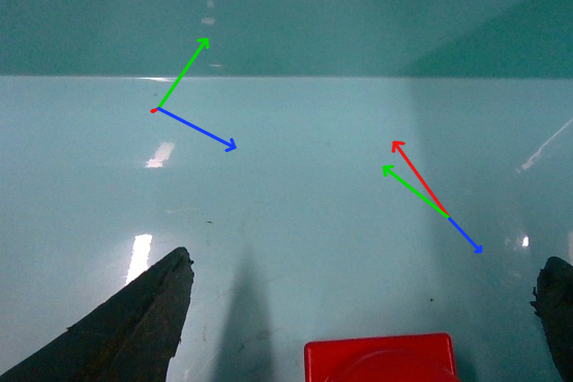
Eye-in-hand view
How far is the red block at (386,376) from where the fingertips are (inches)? 1.3 inches.
